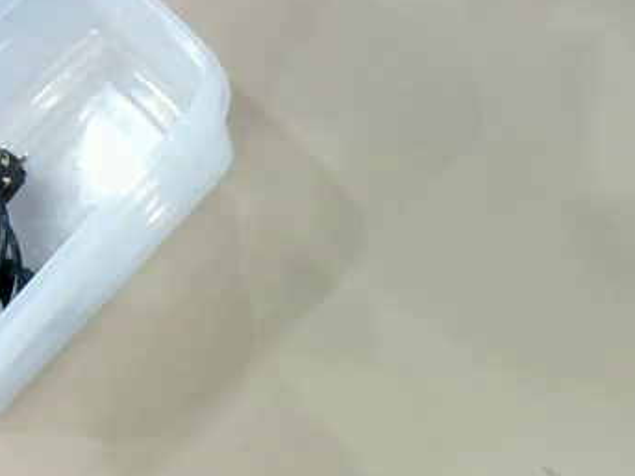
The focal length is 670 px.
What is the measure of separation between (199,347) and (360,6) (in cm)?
27.3

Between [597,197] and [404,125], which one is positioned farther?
[404,125]

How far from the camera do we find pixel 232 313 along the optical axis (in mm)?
438

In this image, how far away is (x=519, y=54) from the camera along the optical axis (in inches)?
18.00

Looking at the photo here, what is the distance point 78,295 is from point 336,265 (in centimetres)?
16.6

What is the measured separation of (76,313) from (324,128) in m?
0.209

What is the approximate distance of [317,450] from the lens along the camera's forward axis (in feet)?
1.343

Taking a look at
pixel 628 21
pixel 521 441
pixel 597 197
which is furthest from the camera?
pixel 628 21

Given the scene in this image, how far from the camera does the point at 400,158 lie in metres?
0.449

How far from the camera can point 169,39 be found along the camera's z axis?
1.256ft

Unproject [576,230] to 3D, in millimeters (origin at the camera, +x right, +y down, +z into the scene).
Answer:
(170, -8, 421)

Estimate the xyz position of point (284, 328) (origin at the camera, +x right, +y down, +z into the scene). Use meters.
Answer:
(-0.022, 0.058, 0.431)

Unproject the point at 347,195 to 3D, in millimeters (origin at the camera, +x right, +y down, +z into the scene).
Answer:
(20, -29, 448)

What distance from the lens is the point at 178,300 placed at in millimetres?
446

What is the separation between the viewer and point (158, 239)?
0.447 meters

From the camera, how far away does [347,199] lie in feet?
1.467

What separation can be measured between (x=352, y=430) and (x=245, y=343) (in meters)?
0.090

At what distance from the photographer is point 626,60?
1.463 feet

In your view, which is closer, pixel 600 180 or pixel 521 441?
pixel 521 441

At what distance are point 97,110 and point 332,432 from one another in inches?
11.47

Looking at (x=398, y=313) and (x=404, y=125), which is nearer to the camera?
(x=398, y=313)

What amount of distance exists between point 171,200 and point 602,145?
0.290m

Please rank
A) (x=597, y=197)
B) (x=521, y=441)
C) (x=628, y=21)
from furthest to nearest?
(x=628, y=21), (x=597, y=197), (x=521, y=441)
